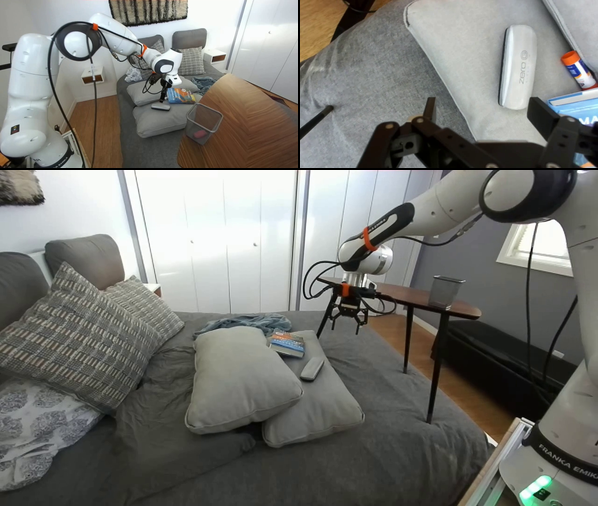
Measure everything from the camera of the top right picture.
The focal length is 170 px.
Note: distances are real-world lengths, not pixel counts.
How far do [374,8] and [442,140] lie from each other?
3.381ft

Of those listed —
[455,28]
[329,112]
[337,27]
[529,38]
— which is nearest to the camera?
[529,38]

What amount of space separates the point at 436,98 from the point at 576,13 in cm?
38.5

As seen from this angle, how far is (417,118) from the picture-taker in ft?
0.38

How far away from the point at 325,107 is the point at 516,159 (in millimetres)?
644

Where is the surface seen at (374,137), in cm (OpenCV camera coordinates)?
(-4.3, 3.0, 9.7)

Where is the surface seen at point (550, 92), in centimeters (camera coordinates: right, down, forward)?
(21.1, 1.6, 35.9)

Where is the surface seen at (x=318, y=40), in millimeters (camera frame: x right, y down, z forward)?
(-782, -262, 1015)

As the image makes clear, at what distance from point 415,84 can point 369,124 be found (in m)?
0.20

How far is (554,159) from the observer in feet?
0.24

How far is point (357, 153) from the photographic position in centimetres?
56.9

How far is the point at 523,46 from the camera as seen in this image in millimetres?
315

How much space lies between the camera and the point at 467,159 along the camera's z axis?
7.3cm

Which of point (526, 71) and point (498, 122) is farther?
point (498, 122)

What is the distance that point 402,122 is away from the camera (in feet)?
1.82

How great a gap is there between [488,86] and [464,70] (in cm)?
5.8

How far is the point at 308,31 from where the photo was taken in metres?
1.01

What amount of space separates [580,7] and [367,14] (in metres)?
0.92

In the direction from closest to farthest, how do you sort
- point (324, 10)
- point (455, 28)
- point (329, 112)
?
point (455, 28) < point (329, 112) < point (324, 10)

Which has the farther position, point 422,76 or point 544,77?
point 422,76

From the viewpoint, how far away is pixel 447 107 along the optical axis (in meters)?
0.54

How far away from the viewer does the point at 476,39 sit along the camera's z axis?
0.34 meters

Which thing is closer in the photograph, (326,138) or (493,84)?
(493,84)
